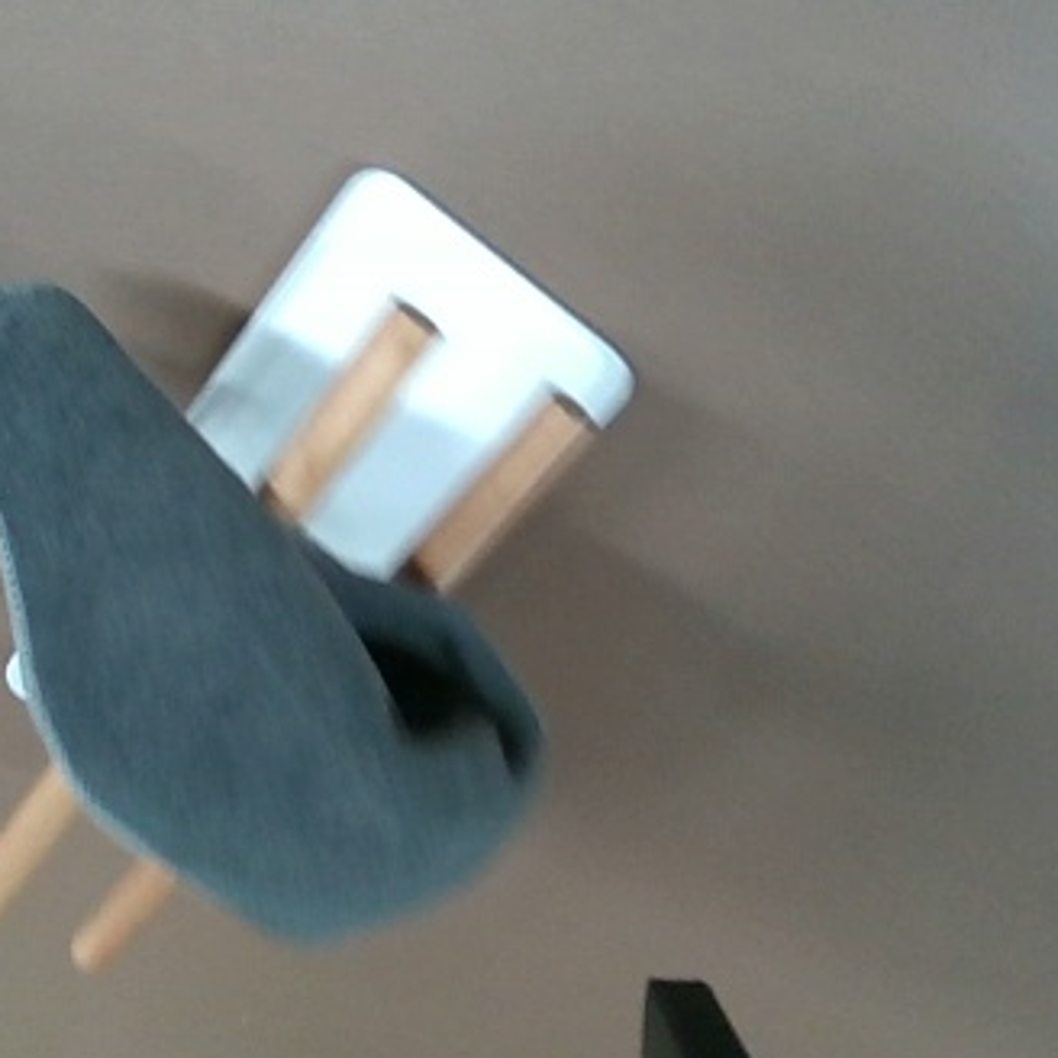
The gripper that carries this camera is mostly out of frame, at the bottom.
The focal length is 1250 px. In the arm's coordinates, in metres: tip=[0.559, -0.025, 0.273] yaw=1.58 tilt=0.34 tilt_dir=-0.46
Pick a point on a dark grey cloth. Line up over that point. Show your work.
Dark grey cloth: pixel (298, 730)
Where the gripper would land: (409, 595)
Gap right in the picture ≈ -0.014 m
Gap up in the picture ≈ -0.001 m
Picture right, in the arm's axes = (cos(yaw), sin(yaw)) = (cos(1.58), sin(1.58)) = (-0.009, 1.000)
Picture up, in the arm's axes = (-sin(yaw), cos(yaw)) = (-1.000, -0.009)
Move = gap right * picture right + gap up * picture up = -0.014 * (-0.009, 1.000) + (-0.001) * (-1.000, -0.009) = (0.001, -0.014) m
Goal = tip + move = (0.559, -0.025) + (0.001, -0.014) = (0.560, -0.039) m
Distance to move = sqrt(0.001^2 + (-0.014)^2) = 0.014 m
Lined up before moving (within 0.02 m)? 0.014 < 0.02, so yes
